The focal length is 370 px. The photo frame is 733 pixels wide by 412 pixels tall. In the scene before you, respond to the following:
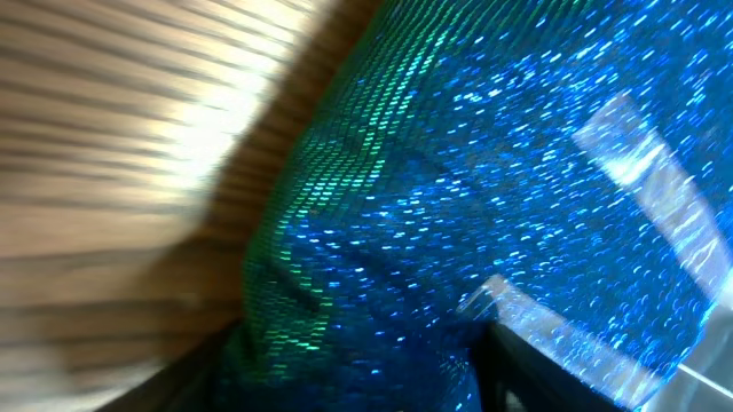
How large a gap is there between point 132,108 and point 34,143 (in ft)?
0.065

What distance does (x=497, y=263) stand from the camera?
10.0cm

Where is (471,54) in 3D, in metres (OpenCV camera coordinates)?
(0.025, -0.037, 0.090)

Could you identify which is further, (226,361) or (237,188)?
(237,188)

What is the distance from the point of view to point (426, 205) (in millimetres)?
92

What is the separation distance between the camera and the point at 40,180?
0.079 meters

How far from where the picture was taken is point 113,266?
0.089 metres

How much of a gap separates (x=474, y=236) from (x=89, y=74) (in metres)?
0.096

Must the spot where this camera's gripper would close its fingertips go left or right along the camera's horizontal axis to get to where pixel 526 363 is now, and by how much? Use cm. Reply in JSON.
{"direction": "right", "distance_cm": 3.1}

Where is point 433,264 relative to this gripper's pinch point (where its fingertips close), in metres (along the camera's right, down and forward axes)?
(0.017, -0.019, -0.002)

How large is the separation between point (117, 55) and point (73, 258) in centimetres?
4.7

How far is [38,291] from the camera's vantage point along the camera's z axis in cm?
8.3

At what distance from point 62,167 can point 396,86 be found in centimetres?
7.7

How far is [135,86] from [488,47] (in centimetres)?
8.3

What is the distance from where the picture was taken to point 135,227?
8.9cm

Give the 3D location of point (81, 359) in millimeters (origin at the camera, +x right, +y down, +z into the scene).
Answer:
(-70, 37, 90)

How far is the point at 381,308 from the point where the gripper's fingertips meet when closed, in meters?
0.011

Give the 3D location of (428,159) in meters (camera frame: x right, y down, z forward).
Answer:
(0.015, -0.012, 0.091)

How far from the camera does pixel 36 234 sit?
0.265 feet

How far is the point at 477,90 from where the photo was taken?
91mm

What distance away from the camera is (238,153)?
97 mm

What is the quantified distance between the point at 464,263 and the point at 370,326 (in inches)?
1.14
